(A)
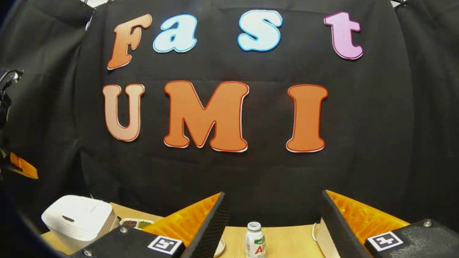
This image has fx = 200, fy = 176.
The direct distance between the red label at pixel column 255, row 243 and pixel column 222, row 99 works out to sixty centimetres.
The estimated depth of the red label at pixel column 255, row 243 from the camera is forty-five centimetres.
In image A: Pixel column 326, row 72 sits seventy-one centimetres from the camera.
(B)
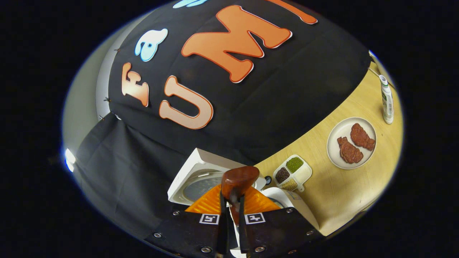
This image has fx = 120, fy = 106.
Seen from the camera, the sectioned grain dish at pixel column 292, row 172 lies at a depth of thirty-nine centimetres.
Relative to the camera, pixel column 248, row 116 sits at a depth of fifty-two centimetres.
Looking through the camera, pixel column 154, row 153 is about sixty-nine centimetres away.
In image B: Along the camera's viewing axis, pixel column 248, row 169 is nine centimetres out.
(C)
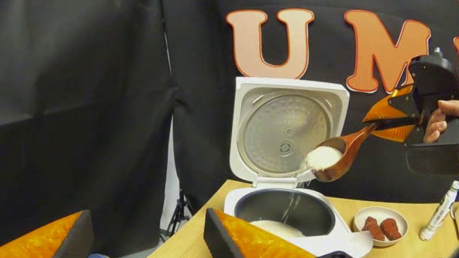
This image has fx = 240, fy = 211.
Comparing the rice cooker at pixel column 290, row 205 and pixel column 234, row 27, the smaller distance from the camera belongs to the rice cooker at pixel column 290, row 205.
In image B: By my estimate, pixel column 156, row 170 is seventy-three centimetres from the camera.
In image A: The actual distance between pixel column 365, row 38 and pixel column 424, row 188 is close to eighty-six centimetres.
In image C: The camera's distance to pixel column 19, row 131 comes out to thirty-nine centimetres.
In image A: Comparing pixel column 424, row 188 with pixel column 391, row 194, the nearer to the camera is pixel column 424, row 188.
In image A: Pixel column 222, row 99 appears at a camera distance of seventy-nine centimetres.
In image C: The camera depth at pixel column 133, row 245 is one hundred five centimetres.
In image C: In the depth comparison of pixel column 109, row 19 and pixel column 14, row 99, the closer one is pixel column 14, row 99.
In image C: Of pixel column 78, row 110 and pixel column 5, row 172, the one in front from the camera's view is pixel column 5, row 172.
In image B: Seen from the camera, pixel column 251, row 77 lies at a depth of forty centimetres.
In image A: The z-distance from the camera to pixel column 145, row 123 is eighty-five centimetres.
